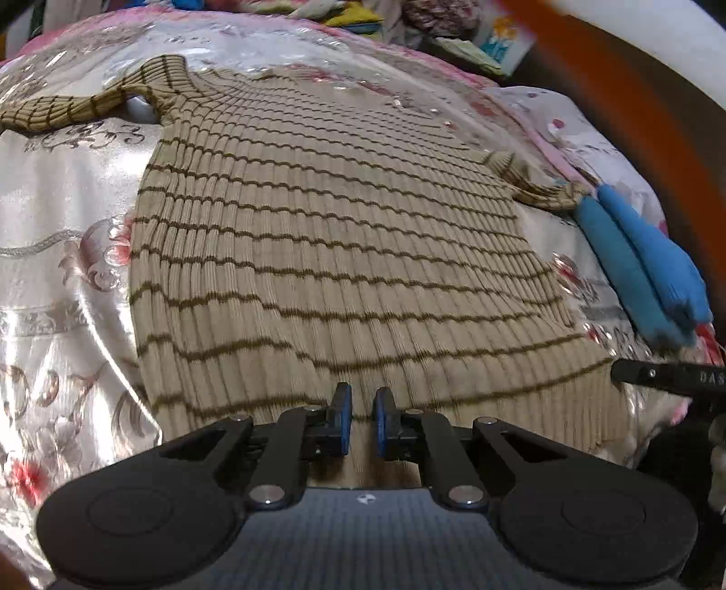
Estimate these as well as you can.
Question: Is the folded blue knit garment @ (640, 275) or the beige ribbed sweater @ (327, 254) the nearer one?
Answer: The beige ribbed sweater

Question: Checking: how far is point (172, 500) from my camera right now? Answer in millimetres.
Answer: About 50 millimetres

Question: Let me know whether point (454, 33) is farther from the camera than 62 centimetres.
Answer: Yep

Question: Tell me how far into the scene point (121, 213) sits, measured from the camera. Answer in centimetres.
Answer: About 16.2 centimetres

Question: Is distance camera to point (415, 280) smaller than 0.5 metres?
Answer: Yep

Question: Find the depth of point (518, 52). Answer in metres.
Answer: About 1.288 metres

